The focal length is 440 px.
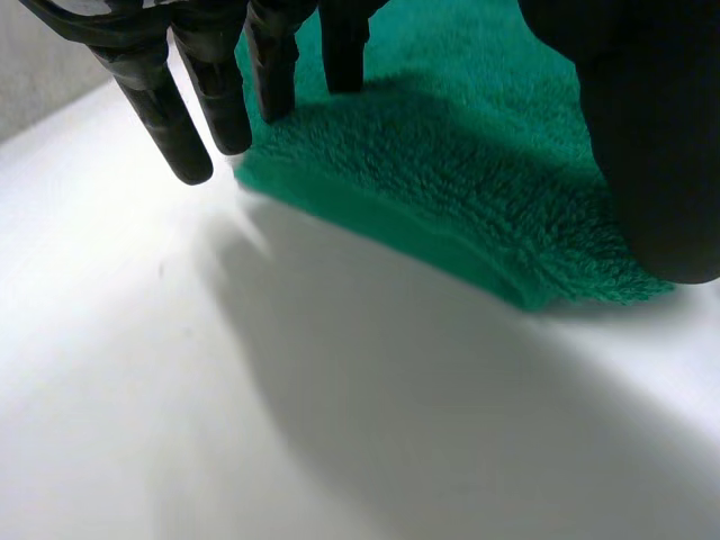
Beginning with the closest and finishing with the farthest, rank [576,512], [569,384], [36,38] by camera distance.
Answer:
[576,512] → [569,384] → [36,38]

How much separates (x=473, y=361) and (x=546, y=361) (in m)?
0.047

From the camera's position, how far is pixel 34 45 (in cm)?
51.4

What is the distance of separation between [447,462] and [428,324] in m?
0.099

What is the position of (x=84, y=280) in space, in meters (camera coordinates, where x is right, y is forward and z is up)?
(-0.269, 0.427, -0.007)

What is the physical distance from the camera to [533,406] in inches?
10.84

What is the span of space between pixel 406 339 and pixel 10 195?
21.64 inches

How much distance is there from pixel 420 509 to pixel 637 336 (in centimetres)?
18.2

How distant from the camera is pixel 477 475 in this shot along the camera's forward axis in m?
0.254

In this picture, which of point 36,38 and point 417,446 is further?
point 36,38

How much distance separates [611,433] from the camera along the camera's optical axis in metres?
0.257

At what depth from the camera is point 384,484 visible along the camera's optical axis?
0.853 feet

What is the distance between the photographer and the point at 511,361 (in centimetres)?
29.7

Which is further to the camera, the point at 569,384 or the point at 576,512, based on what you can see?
the point at 569,384

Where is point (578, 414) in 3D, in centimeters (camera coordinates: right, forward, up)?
(13.3, 26.8, -8.6)

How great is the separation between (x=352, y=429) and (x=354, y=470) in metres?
0.026

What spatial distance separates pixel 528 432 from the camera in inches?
10.44

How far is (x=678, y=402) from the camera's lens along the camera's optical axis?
0.262 m

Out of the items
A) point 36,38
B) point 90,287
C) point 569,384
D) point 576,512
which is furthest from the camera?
point 36,38

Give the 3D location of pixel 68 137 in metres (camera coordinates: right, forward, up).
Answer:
(-0.380, 0.568, 0.177)

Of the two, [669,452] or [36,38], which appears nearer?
[669,452]

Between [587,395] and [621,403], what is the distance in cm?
1.9

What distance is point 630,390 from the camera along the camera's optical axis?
27.1cm
